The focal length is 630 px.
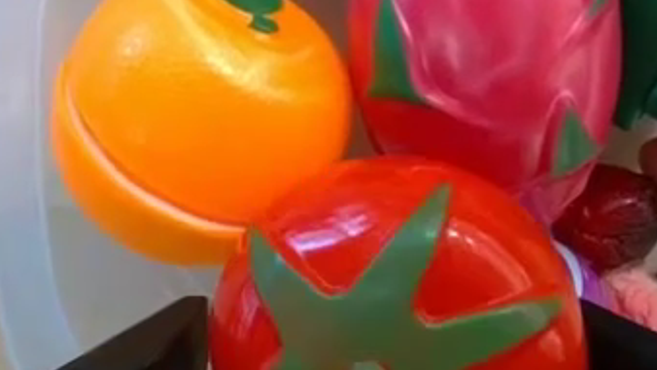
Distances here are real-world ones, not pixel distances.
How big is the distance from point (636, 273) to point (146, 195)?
108 mm

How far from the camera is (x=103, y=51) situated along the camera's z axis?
0.10 meters

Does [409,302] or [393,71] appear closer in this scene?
[409,302]

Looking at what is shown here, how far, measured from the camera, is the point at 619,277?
139 mm

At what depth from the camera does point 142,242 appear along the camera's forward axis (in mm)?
109

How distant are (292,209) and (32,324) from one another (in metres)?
0.12

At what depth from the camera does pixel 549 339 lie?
0.08 meters

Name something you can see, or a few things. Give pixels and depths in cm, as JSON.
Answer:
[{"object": "red tomato", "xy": [391, 341], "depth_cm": 7.6}, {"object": "orange", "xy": [201, 98], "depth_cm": 10.1}, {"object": "pink dragon fruit", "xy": [488, 28], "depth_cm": 9.3}]

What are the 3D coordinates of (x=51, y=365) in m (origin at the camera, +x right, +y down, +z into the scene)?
(-0.078, 0.051, 0.175)

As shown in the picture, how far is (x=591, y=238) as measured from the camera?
133 millimetres

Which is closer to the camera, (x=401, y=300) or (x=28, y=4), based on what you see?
(x=401, y=300)

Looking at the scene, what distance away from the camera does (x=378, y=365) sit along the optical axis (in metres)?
0.08

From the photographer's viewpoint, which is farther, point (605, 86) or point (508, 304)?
point (605, 86)

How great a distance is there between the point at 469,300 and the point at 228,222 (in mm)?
46

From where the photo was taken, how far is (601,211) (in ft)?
0.43

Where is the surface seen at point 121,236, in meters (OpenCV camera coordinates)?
(-0.036, 0.009, 0.110)

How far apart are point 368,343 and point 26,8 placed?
0.12 m

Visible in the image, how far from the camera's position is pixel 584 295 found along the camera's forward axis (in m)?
0.13
